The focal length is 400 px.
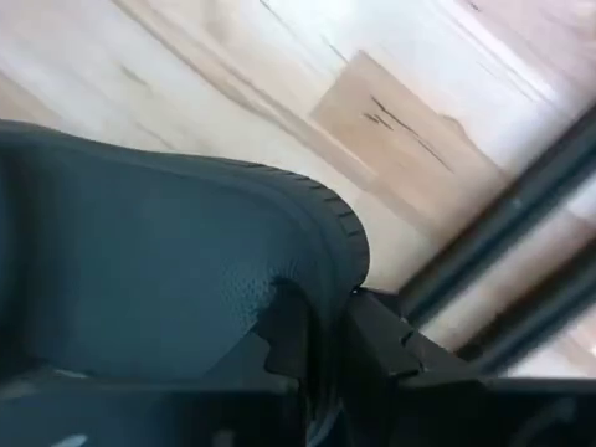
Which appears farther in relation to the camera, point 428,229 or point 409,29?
point 428,229

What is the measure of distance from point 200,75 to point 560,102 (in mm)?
187

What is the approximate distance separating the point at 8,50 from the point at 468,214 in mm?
283

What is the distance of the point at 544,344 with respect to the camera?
23.1 centimetres

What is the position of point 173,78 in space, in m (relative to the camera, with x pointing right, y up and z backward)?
(-0.070, 0.081, -0.224)

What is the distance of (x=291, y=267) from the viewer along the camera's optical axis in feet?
0.35

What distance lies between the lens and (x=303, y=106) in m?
0.22

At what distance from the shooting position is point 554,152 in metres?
0.21

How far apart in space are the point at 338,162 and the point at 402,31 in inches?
2.86

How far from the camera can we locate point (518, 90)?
20.7 centimetres

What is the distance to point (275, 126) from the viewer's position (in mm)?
226

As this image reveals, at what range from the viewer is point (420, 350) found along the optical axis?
0.222ft

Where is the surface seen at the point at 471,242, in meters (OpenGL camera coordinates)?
(0.094, -0.011, -0.222)

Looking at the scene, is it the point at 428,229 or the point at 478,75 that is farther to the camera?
the point at 428,229

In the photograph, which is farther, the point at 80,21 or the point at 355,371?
the point at 80,21

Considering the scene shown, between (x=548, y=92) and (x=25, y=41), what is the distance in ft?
0.94

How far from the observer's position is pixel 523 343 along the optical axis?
0.23 metres
